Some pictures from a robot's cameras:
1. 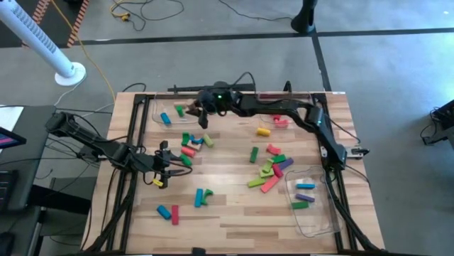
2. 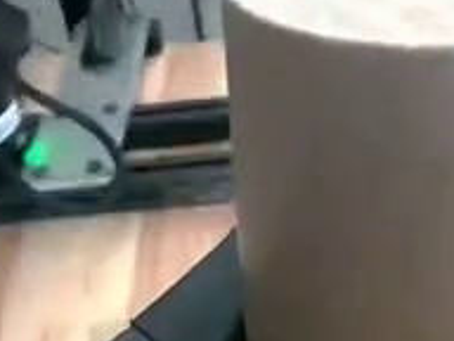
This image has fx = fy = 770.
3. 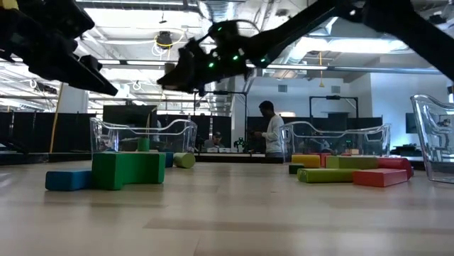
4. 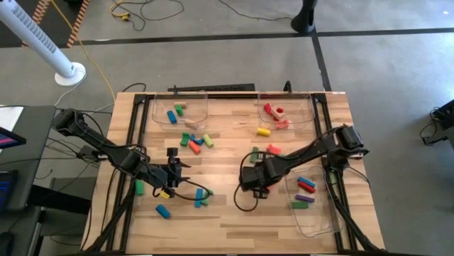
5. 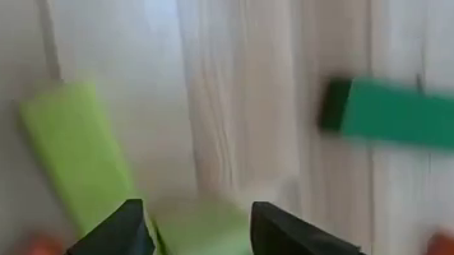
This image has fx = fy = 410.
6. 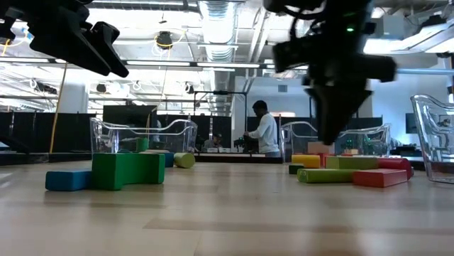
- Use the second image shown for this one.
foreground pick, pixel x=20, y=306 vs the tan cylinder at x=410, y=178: the tan cylinder at x=410, y=178
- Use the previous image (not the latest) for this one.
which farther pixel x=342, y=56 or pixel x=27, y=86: pixel x=342, y=56
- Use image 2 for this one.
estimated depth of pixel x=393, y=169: 5.9 centimeters
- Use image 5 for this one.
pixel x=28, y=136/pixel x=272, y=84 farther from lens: pixel x=272, y=84
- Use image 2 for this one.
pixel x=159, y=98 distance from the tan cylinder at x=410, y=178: 43.8 centimeters
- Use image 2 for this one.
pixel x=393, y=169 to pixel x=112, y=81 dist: 43.1 centimeters
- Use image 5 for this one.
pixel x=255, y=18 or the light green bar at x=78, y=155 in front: the light green bar at x=78, y=155
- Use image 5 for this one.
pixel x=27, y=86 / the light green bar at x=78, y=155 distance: 3.0 centimeters
